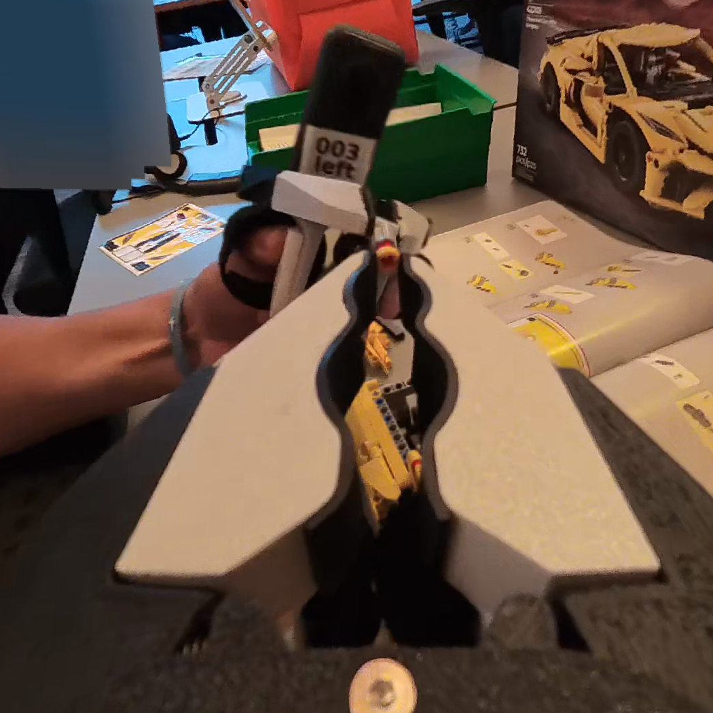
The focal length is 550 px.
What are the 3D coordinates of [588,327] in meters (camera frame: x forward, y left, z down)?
(0.386, -0.169, -0.022)

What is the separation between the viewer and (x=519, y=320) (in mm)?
410

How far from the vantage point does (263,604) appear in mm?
70

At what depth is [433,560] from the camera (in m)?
0.080

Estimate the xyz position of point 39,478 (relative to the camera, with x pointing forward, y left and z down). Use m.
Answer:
(0.393, 0.213, 0.081)

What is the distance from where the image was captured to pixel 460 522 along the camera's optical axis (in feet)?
0.230

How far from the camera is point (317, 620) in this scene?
29.2cm

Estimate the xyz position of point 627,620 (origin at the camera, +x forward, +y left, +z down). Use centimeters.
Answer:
(5.9, -2.9, 2.8)

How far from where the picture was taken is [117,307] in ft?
1.251

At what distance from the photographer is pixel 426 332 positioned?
103 millimetres

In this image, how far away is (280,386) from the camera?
0.304 feet

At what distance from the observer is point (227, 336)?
0.308 metres

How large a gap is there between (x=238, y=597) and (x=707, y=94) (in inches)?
19.48

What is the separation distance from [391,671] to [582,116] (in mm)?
580
